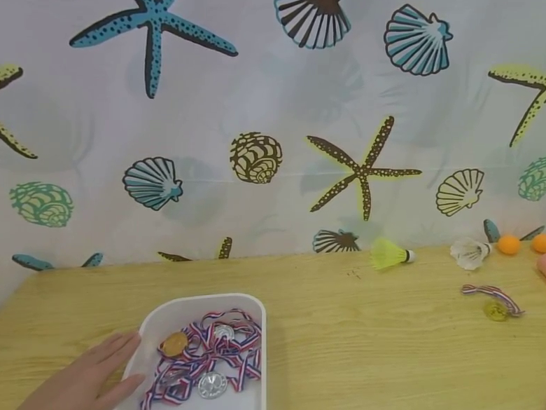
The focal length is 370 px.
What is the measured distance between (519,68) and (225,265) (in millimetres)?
612

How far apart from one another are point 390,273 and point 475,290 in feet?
0.49

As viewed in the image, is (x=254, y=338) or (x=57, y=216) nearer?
(x=254, y=338)

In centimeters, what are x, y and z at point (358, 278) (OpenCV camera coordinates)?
(15.2, 14.6, 64.8)

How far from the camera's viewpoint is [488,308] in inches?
21.98

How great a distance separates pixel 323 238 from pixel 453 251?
0.25m

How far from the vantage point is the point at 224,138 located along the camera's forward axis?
58.5 centimetres

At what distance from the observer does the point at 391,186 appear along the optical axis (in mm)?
628

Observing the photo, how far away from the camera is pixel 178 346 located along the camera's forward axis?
546 millimetres

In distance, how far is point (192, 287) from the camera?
684 millimetres

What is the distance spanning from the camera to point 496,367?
1.542 ft

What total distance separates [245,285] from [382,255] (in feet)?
0.81

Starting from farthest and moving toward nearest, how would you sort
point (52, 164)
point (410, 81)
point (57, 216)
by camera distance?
point (57, 216), point (52, 164), point (410, 81)

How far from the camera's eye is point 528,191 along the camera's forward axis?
62.5 centimetres

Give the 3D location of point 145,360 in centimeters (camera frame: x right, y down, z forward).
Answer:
(-16.0, 21.9, 50.8)

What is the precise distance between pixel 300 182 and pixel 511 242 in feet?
1.42

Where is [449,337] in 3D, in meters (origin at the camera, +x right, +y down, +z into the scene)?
(0.261, 0.218, 0.521)

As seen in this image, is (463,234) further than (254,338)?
Yes

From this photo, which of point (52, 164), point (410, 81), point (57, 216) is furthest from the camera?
point (57, 216)

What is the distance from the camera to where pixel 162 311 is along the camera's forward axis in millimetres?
549

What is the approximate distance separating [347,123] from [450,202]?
0.872ft

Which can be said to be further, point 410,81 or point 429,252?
point 429,252

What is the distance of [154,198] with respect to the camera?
0.66 meters
